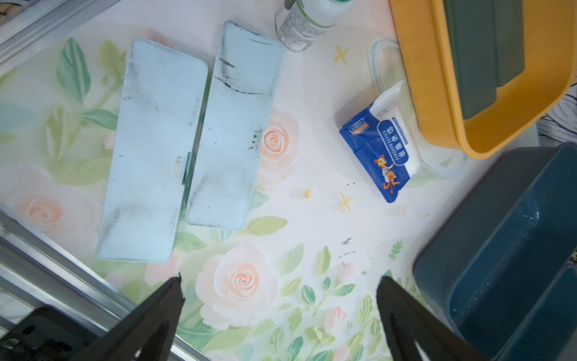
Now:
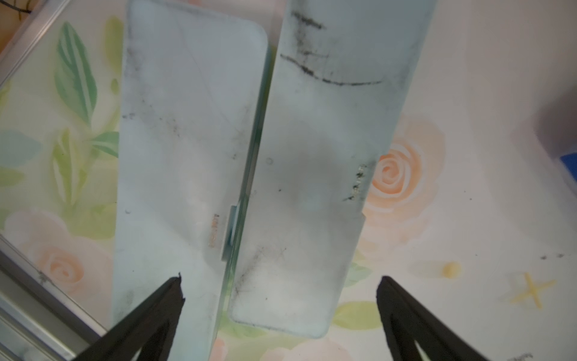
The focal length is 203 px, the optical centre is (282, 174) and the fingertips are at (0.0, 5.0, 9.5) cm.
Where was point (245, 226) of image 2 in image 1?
[196, 164]
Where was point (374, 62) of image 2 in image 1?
[258, 84]
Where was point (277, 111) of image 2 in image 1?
[213, 103]
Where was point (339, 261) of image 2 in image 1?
[248, 182]
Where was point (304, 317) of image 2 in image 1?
[230, 217]
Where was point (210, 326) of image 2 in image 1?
[173, 229]
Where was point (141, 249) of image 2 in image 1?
[128, 179]
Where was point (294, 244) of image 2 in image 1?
[224, 173]
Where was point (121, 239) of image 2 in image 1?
[114, 173]
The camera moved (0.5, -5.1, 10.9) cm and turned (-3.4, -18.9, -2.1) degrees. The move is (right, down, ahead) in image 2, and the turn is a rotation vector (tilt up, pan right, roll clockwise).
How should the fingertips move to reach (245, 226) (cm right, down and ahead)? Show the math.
Match in image 1: (196, 164)
Lens distortion: small
Without the rotation = (196, 164) rotated by (3.4, 18.9, 2.1) degrees = (268, 151)
Parallax in y = 151 - 226 = -75 px
Pixels from centre = 151 - 174 = -23 px
Depth = (focal length * move down - pixels from centre * move ahead) / parallax = (203 * (-5.1) - (-23) * 10.9) / (-75) = (-1035.3 - (-250.7)) / (-75) = -784.6 / (-75) = 10.5 cm
Right of the camera ≈ -1.9 cm
Down from the camera ≈ 2.5 cm
From the fingertips = (right, down, depth) - fingertips = (-1.9, 2.5, 10.5) - (0.0, 5.0, 9.5) = (-1.9, -2.5, 1.0) cm
Between the fingers? no
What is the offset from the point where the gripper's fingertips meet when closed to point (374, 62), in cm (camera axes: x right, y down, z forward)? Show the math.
Match in image 1: (258, 84)
Lens distortion: small
Without the rotation = (258, 84) rotated by (3.4, 18.9, 2.1) degrees = (330, 68)
Parallax in x = 330 - 374 = -44 px
Pixels from centre = 330 - 282 = 48 px
Depth = (focal length * move right - pixels from centre * move ahead) / parallax = (203 * 0.5 - 48 * 10.9) / (-44) = (101.5 - 523.2) / (-44) = -421.7 / (-44) = 9.6 cm
Right of the camera ≈ 4.4 cm
Down from the camera ≈ -5.0 cm
From the fingertips = (right, down, depth) - fingertips = (4.4, -5.0, 9.6) - (0.0, 5.0, 9.5) = (4.4, -10.0, 0.1) cm
Between the fingers? no
